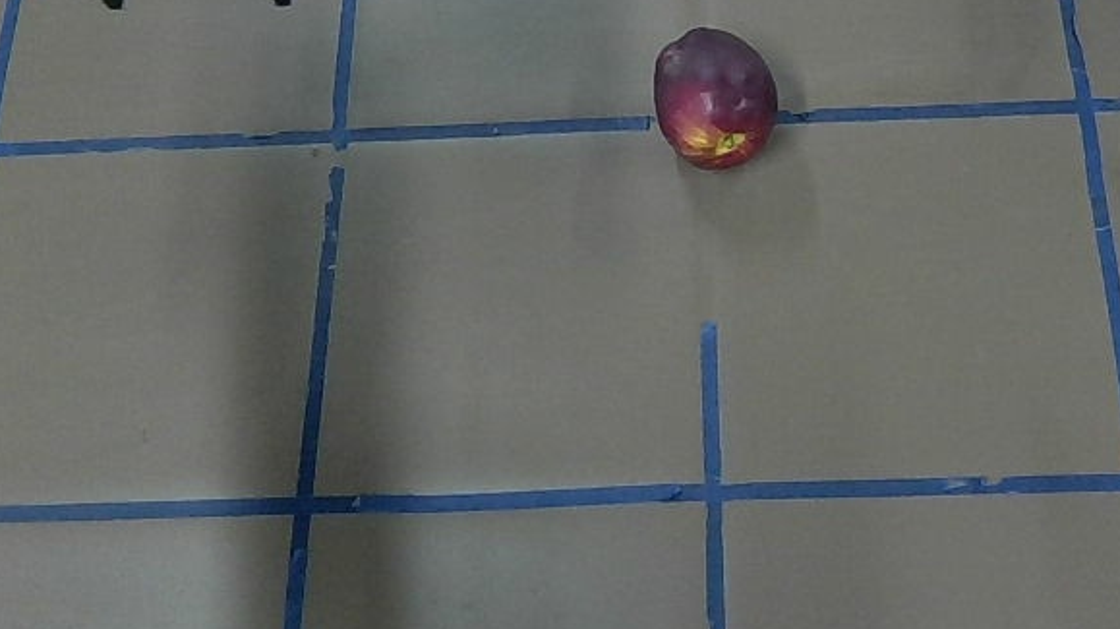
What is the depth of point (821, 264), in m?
0.838
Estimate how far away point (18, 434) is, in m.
0.825
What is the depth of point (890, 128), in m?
0.871
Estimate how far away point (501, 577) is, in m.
0.772
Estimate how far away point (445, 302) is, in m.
0.841
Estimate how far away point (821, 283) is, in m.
0.831
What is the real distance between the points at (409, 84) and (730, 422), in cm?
31.3
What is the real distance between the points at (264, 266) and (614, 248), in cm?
22.5
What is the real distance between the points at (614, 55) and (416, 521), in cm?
32.3
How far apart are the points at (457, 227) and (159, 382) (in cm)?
20.3
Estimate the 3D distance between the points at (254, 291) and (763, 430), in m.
0.334
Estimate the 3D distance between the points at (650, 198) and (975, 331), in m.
0.218
